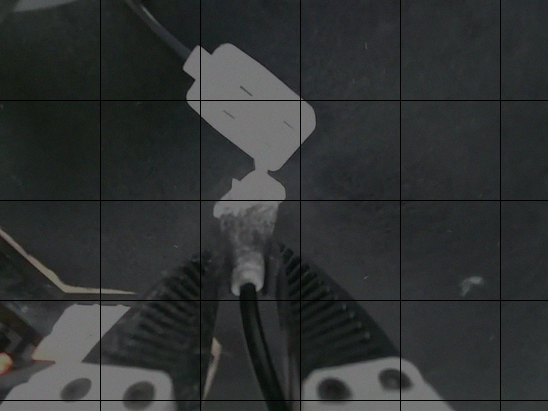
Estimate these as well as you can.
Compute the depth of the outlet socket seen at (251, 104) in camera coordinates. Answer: 15.5 cm
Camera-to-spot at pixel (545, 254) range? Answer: 20.4 cm
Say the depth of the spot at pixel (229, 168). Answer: 19.2 cm
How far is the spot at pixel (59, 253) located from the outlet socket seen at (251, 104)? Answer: 15.1 cm
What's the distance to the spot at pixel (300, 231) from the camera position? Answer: 20.8 cm
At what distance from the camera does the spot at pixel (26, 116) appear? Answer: 18.6 cm
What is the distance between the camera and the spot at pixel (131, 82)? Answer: 17.4 cm
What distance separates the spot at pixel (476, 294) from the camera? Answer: 22.1 cm
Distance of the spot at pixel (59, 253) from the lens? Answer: 22.6 cm
